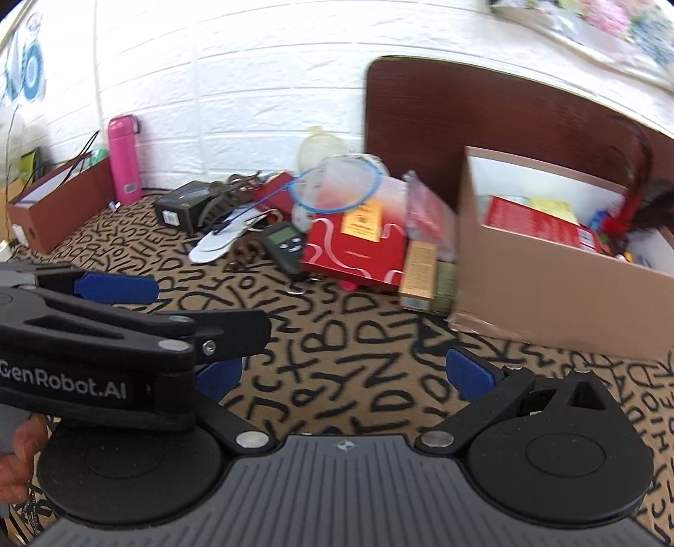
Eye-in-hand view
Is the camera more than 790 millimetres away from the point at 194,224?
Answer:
no
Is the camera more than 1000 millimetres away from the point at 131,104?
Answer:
no
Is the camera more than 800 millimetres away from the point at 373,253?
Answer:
no
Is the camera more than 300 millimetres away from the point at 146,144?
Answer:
yes
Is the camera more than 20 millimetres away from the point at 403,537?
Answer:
yes
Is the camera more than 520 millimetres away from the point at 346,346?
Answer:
no
